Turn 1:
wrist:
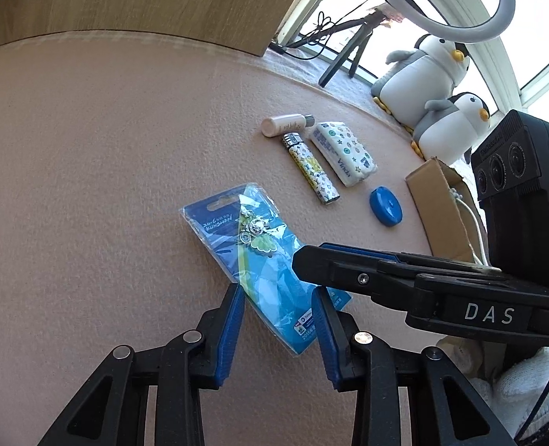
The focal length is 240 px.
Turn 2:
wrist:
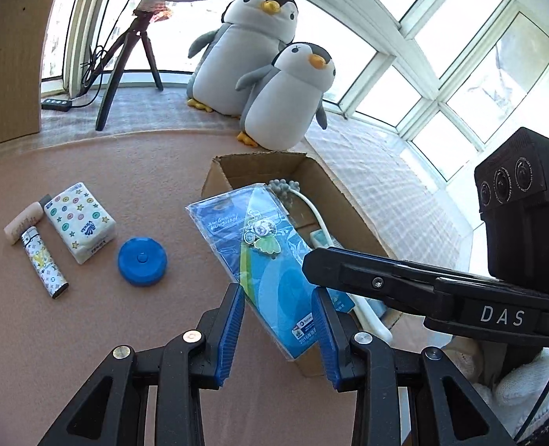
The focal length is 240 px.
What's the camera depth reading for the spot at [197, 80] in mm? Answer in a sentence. That's 394 mm.
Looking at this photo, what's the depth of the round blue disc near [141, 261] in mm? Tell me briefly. 202 mm, roughly.
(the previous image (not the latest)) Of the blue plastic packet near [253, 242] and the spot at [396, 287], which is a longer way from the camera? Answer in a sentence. That's the blue plastic packet near [253, 242].
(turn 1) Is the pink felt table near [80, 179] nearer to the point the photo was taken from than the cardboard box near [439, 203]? yes
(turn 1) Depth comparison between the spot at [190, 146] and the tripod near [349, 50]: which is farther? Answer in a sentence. The tripod near [349, 50] is farther.
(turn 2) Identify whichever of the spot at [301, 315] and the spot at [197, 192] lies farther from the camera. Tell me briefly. The spot at [197, 192], I'd say.
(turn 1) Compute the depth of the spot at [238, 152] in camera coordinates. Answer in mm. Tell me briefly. Looks like 206 mm.
